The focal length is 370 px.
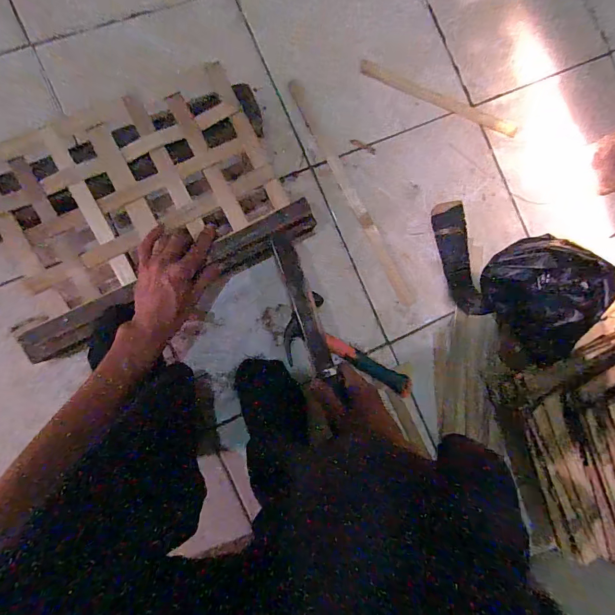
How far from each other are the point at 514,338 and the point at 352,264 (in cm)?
26.5

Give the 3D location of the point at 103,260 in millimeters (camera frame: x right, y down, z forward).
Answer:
(-259, -59, 473)

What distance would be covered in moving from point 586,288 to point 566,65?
1.262ft

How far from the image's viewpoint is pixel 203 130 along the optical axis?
0.495 m

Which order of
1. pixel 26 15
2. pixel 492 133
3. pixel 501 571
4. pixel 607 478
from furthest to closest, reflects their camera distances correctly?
1. pixel 492 133
2. pixel 26 15
3. pixel 607 478
4. pixel 501 571

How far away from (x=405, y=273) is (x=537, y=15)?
1.599 ft

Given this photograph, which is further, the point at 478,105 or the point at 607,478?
the point at 478,105

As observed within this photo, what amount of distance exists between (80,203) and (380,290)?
1.397ft

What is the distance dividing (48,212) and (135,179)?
0.111 meters

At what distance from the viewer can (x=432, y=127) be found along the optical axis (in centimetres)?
60.6

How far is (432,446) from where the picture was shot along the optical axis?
55.8cm

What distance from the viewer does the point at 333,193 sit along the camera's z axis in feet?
1.876

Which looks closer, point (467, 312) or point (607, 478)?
point (607, 478)

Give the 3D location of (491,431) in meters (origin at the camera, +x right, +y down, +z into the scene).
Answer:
(0.271, 0.183, 0.548)

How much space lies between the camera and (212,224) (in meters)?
0.489

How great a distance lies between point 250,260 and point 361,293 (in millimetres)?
179

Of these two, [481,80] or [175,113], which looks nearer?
[175,113]

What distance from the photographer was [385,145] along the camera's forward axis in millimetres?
582

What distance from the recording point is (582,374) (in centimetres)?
48.2

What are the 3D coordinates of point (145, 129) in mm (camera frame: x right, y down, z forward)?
(-212, -232, 486)

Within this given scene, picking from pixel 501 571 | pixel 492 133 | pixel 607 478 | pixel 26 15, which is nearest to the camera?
pixel 501 571

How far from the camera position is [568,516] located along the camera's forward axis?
1.650 ft

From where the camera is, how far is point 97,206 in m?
0.471
